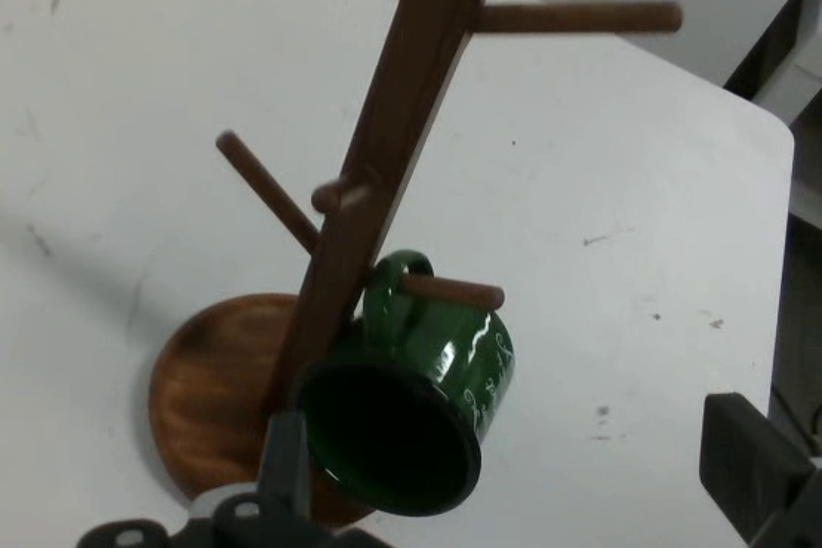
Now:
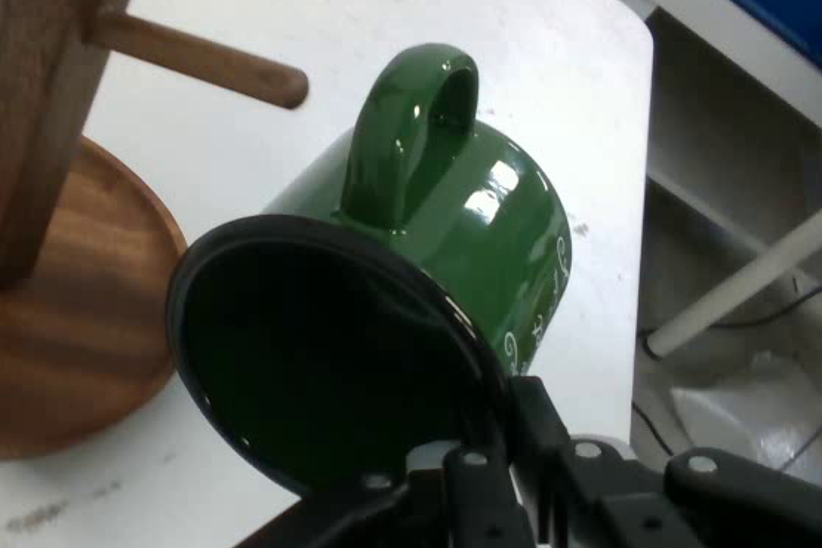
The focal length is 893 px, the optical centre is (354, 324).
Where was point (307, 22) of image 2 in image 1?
[474, 176]
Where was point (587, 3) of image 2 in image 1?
[729, 115]
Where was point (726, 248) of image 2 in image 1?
out of view
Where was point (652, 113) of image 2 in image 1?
out of view
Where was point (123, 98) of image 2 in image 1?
hidden
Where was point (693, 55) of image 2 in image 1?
out of view
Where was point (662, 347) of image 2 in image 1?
out of view
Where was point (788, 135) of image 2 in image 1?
out of view
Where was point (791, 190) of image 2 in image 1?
out of view
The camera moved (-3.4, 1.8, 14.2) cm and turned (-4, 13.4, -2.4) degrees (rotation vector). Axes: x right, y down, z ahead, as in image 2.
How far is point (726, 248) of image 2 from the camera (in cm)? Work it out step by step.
Match in image 1: out of view, so can't triangulate
Estimated depth ~ 164.2 cm
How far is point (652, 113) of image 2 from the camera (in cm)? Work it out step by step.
Match in image 1: out of view, so can't triangulate
Estimated depth ~ 136.9 cm
